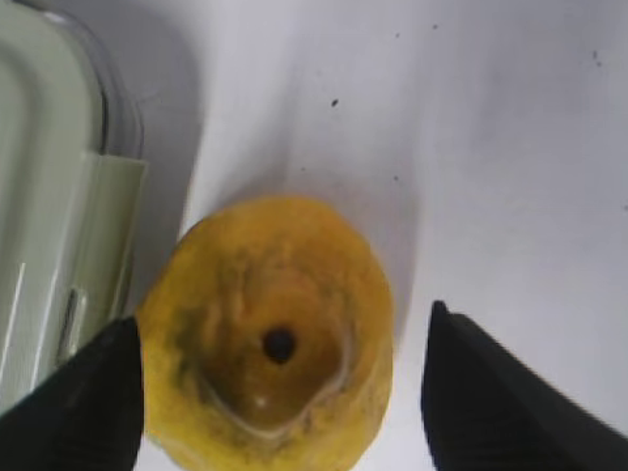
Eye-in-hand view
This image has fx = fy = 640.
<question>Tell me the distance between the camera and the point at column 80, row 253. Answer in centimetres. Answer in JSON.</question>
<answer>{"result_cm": 14.7}</answer>
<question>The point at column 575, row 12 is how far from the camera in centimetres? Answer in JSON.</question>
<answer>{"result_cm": 17.8}</answer>
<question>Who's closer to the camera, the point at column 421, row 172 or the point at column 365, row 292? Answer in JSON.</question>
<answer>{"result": "point at column 365, row 292"}</answer>
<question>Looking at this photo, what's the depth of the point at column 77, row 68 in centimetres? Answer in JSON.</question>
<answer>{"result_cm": 14.3}</answer>
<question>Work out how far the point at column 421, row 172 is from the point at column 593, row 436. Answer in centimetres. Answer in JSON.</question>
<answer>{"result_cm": 11.5}</answer>
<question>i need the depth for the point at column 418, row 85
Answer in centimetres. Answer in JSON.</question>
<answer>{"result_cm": 18.6}</answer>
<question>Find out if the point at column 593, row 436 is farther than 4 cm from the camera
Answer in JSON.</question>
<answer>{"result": true}</answer>
